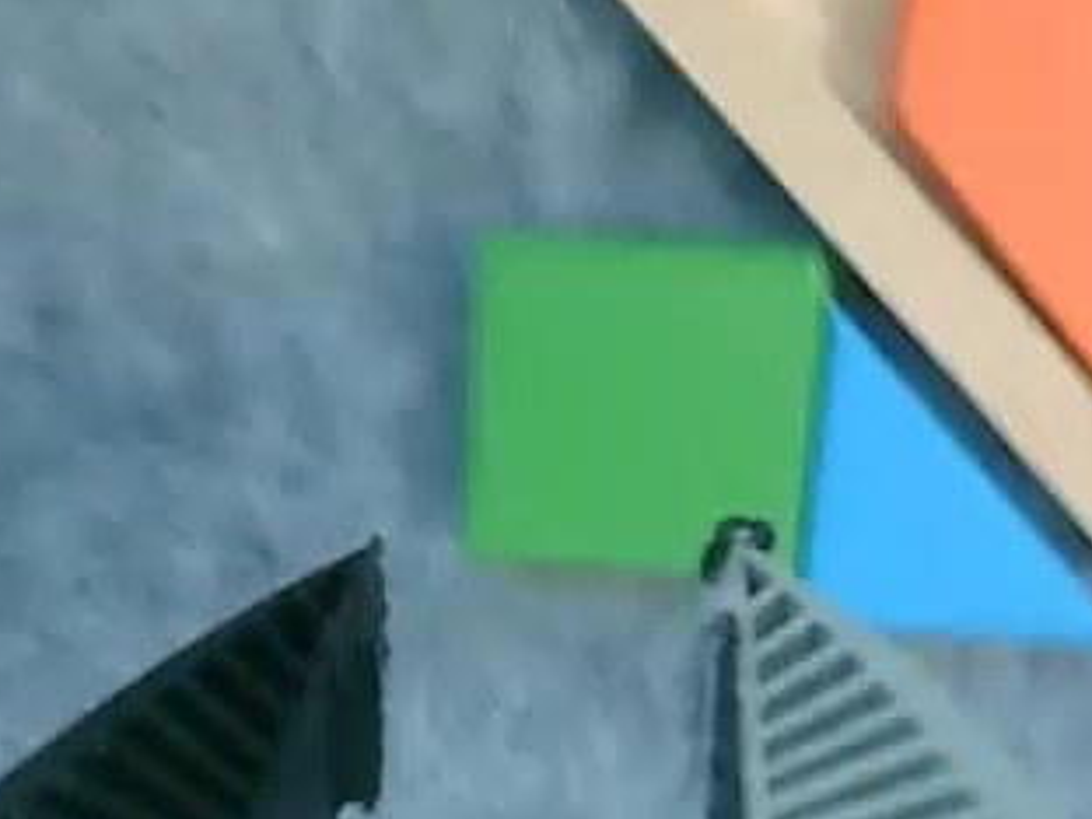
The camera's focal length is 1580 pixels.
1. Looking at the picture, what's the actual width of the green square located at (645, 372) (cm)?
3.5 centimetres
2. From this vantage point, how far off is the green square located at (645, 372) (cm)?
16.4 centimetres
